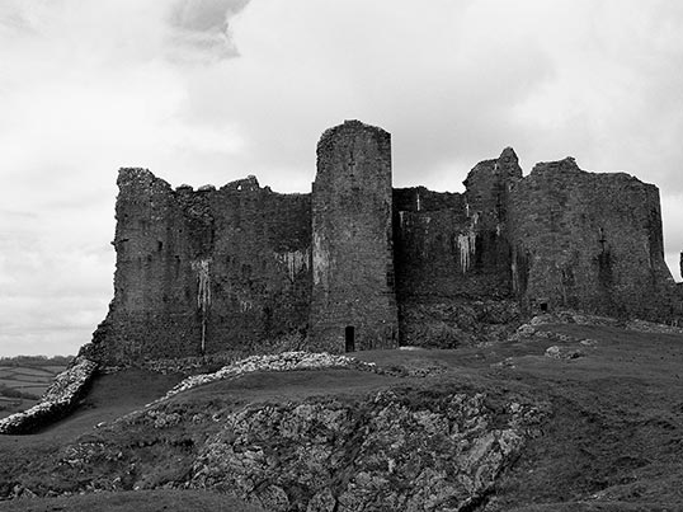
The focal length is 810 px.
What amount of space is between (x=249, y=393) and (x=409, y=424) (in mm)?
8247

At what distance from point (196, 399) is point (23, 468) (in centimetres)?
673

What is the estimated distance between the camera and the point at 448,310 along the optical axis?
49.6 metres

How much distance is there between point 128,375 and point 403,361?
23086mm

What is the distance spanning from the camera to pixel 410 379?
2997 centimetres

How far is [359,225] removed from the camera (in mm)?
49145

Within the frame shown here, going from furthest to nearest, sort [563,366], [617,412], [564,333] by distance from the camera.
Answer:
[564,333] → [563,366] → [617,412]

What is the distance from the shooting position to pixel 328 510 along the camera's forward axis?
969 inches

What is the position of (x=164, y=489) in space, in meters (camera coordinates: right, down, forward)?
(-5.38, 7.10, 24.46)

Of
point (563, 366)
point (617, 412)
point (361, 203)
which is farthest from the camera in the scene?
point (361, 203)

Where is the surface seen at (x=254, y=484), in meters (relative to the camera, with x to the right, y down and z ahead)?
(-2.79, 7.32, 25.79)

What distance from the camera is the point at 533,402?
2638cm

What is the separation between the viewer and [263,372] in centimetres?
3583

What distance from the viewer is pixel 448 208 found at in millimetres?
51570

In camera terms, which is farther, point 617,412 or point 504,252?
point 504,252

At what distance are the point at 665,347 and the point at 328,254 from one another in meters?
19.8

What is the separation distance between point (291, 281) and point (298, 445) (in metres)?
25.4

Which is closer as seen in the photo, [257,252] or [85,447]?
[85,447]

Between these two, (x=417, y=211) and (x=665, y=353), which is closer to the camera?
(x=665, y=353)

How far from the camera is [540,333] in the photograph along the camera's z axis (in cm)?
4108

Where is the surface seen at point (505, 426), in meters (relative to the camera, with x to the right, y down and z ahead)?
(5.19, 5.37, 25.45)

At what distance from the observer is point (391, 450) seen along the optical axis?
2562cm

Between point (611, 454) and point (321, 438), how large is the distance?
30.4 feet
